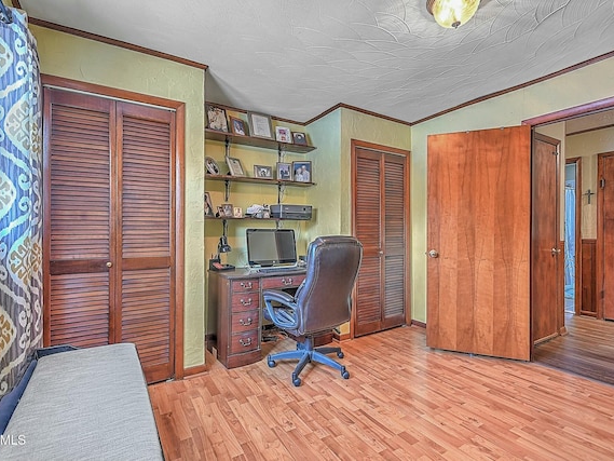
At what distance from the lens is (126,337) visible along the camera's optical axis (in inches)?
88.9

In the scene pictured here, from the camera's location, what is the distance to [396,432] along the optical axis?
1787mm

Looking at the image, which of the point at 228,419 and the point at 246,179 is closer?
the point at 228,419

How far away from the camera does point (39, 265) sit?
1685 millimetres

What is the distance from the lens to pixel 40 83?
1.94 meters

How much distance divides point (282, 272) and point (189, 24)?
1.98 m

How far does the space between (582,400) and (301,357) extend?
6.49ft

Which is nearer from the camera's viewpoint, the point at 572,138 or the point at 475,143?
the point at 475,143

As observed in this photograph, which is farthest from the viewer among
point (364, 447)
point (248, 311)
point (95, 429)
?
point (248, 311)

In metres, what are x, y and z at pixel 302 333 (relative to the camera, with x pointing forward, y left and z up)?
(2.40, 0.03, -0.78)

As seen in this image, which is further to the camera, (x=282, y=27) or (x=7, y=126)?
(x=282, y=27)

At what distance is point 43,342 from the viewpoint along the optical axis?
1975mm

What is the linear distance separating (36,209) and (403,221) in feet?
10.9

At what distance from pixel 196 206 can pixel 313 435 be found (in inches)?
69.8

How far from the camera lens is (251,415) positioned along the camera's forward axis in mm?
1983

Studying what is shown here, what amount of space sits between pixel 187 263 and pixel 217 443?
124cm

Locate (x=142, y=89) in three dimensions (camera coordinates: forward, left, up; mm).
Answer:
(2300, 1182, 1020)

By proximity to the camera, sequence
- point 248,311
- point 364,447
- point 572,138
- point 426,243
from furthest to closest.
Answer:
point 572,138 → point 426,243 → point 248,311 → point 364,447

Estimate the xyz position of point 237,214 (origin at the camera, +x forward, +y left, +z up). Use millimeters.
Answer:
(3210, 698, 164)

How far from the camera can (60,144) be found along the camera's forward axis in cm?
206

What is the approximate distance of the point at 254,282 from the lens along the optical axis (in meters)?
2.75

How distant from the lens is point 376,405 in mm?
2066

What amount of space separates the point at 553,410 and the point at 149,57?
3.63 m
